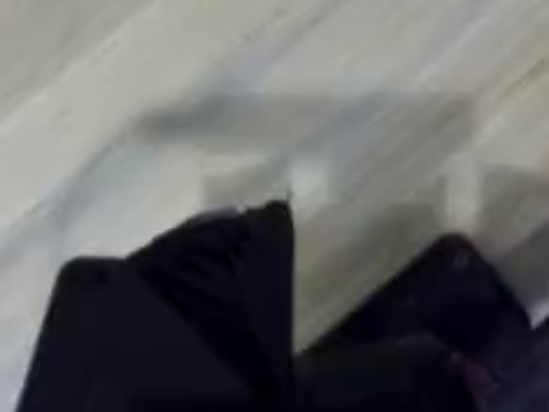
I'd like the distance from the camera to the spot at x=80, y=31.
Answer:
Approx. 44.7 cm
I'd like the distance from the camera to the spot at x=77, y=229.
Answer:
Approx. 45.5 cm
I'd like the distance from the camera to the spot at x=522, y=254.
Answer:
Approx. 46.2 cm
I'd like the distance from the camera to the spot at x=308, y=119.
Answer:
Approx. 45.3 cm
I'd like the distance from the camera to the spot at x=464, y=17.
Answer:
Approx. 45.1 cm
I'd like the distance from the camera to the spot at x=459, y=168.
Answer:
Approx. 45.8 cm
